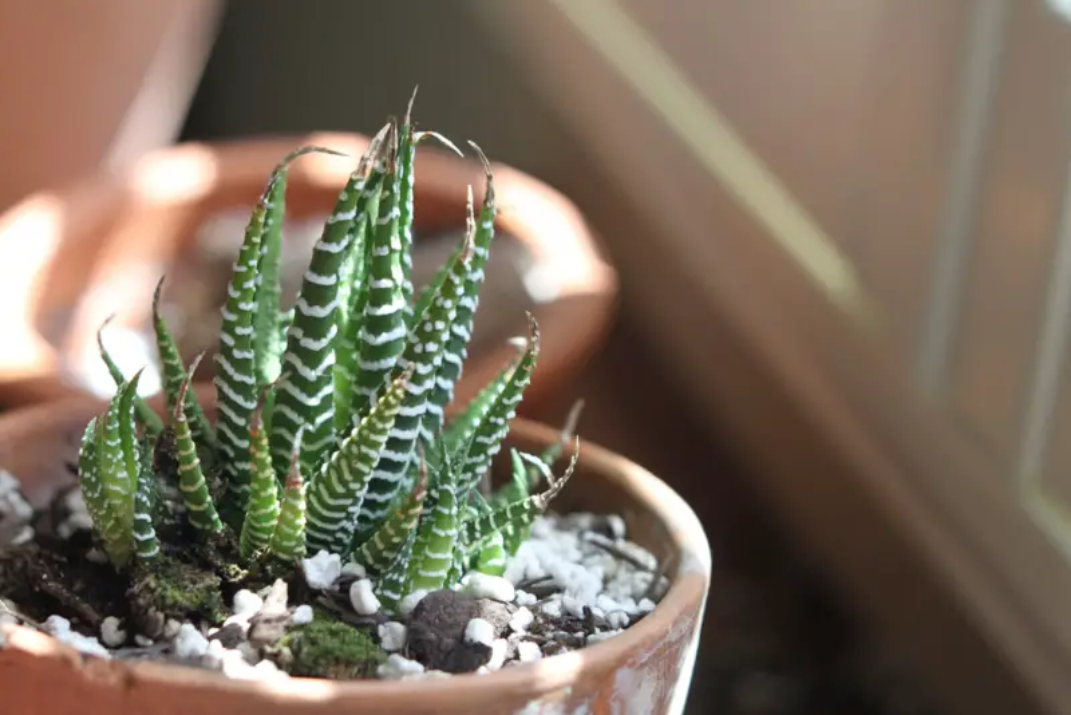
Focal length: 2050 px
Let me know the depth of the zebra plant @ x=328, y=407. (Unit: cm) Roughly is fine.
33 cm
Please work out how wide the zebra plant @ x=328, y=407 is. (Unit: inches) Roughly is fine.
3 in
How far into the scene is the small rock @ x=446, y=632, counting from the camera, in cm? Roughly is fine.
31 cm
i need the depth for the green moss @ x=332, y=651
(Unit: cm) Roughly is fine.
31 cm
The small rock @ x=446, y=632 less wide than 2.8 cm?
Yes
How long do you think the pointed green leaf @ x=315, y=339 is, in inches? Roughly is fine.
2 in
